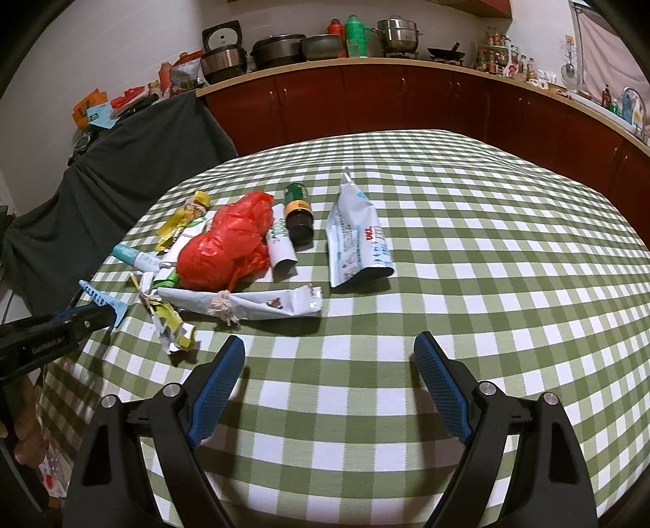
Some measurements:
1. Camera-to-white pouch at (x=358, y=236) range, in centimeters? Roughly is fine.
~16 cm
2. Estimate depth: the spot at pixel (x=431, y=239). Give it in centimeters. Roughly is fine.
~18 cm
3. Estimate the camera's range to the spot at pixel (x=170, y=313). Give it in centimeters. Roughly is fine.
~13 cm
